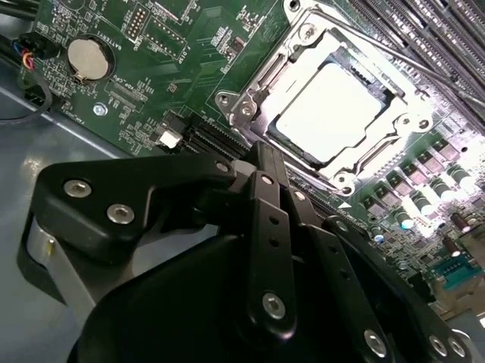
Query: For my lab report, what is the width of the cpu (centimeters)?
Result: 4.4 cm
Query: Estimate depth: the cpu. Report lengths in centimeters.
Result: 15.6 cm
Query: Range to the socket (centimeters)?
Result: 15.5 cm
